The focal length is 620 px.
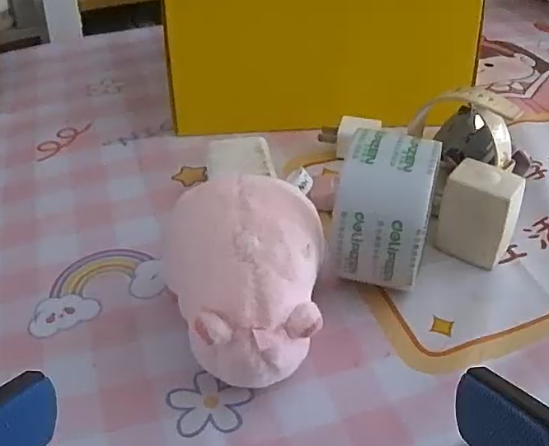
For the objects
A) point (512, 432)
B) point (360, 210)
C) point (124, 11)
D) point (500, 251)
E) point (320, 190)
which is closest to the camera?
point (512, 432)

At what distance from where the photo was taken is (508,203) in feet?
1.040

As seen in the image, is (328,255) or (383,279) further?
(328,255)

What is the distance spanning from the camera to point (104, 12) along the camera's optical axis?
70.5 cm

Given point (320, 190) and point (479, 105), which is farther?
point (320, 190)

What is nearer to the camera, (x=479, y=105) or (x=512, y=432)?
(x=512, y=432)

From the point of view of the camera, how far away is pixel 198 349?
0.258m

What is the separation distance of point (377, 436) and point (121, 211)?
21.7cm

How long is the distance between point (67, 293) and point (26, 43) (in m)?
0.501

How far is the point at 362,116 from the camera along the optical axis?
456mm

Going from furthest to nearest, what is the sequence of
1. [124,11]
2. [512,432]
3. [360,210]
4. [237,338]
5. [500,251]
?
[124,11] > [500,251] > [360,210] > [237,338] > [512,432]

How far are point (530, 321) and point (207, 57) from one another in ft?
0.909

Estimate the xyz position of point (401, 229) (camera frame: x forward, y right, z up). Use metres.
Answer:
(0.285, 0.060, -0.003)

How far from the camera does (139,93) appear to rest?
1.730 feet

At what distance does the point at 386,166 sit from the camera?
28.7 centimetres

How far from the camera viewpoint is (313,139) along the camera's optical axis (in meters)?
0.453

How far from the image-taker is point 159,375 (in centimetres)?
27.6

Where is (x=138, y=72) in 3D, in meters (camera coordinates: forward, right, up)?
(0.568, -0.129, 0.144)

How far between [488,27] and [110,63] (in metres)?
0.437

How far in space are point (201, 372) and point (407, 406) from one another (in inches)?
3.75

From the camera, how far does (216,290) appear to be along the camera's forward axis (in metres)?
0.245

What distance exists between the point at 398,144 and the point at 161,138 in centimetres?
22.2

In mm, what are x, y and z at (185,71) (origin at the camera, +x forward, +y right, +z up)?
(433, -64, 109)
